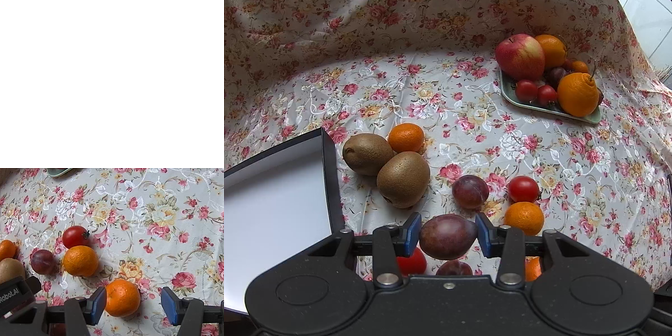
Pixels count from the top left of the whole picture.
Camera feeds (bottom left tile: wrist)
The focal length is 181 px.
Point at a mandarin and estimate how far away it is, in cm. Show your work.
Pixel: (122, 298)
Edge pixels: (122, 317), (123, 279)
Size in pixels = sqrt((123 - 122)**2 + (317 - 279)**2) = 38 px
True size ~ 4.0 cm
Depth = focal length * true size / size in pixels = 181 * 4.0 / 38 = 19.1 cm
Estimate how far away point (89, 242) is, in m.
0.231
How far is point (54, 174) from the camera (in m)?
0.268
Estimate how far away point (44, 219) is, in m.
0.257
